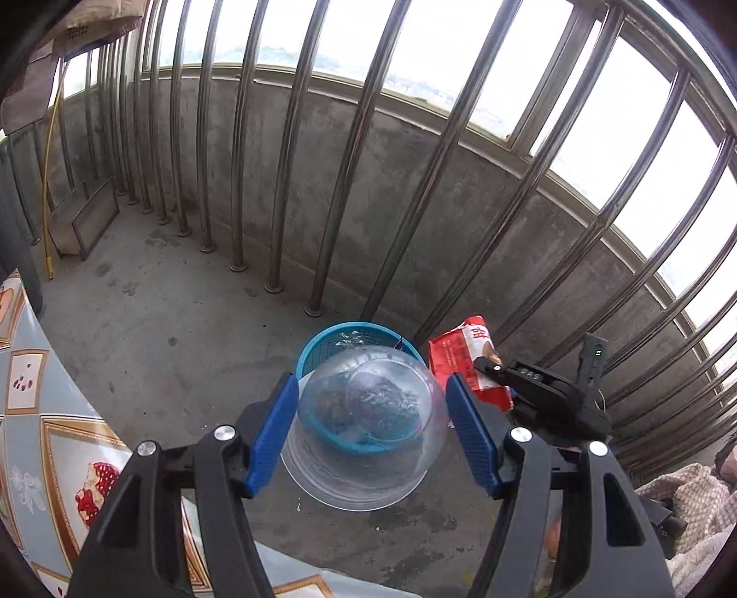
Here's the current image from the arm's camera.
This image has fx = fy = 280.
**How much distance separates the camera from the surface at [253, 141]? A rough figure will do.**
61cm

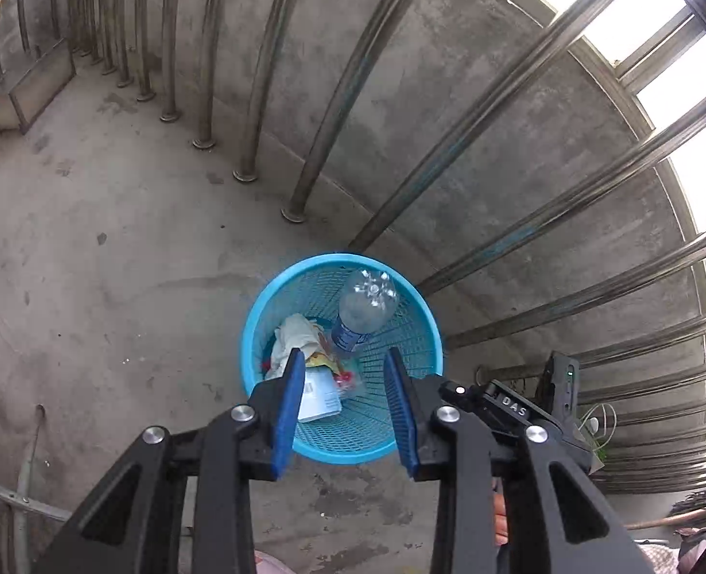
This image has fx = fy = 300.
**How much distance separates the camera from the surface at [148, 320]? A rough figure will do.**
44cm

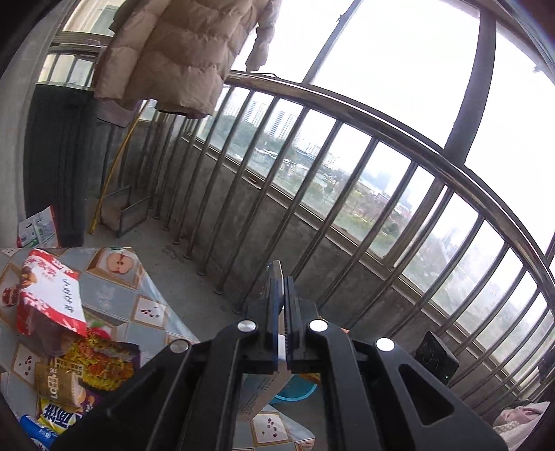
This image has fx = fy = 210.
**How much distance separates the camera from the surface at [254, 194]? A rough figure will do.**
97cm

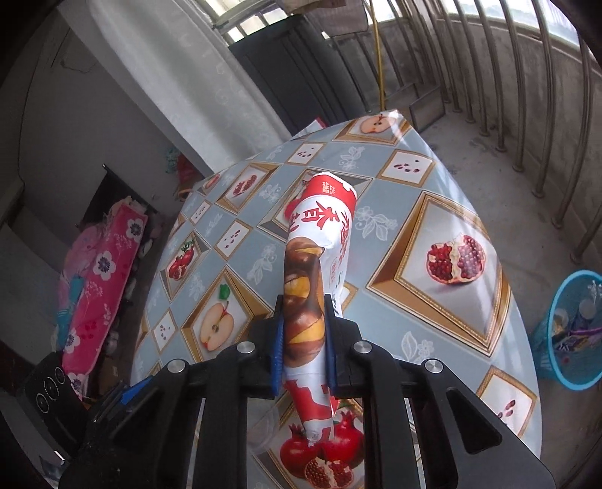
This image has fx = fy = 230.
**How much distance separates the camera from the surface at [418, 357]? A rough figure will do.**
17cm

